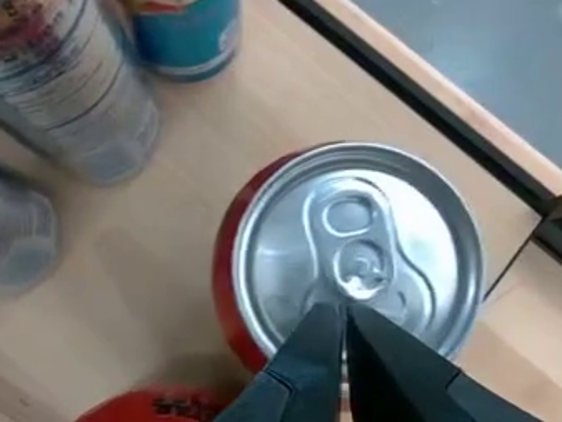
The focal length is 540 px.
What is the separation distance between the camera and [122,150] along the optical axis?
0.21 metres

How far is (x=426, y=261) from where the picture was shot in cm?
11.9

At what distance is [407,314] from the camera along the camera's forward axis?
0.375 ft

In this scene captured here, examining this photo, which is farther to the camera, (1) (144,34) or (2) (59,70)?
(1) (144,34)

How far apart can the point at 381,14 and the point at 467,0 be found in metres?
0.21

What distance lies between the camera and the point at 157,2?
0.602 ft

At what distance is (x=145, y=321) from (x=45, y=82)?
0.12 metres

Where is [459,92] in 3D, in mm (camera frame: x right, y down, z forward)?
(98, -65, 296)

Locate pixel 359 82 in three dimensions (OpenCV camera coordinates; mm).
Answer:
(37, -60, 254)

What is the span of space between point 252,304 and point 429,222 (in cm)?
4.4

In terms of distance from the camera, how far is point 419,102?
0.906 ft

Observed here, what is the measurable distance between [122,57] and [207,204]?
81mm

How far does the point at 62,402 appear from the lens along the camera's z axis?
0.27 metres

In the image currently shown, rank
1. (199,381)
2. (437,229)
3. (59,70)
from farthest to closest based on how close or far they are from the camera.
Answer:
1. (199,381)
2. (59,70)
3. (437,229)

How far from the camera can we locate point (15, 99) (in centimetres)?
14.9

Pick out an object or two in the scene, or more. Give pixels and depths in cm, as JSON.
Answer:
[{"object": "upright red can", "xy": [347, 256], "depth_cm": 11.6}]

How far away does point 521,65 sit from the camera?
48.75 inches

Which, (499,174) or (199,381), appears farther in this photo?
(499,174)
